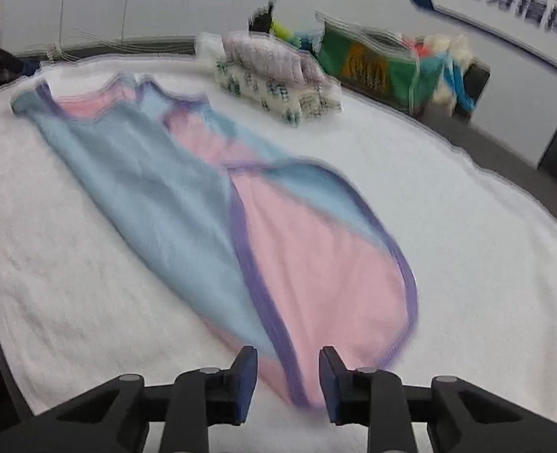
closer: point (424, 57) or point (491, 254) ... Point (491, 254).
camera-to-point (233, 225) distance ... 27.2 centimeters.
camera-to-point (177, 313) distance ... 20.1 centimeters.
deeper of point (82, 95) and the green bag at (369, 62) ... The green bag at (369, 62).
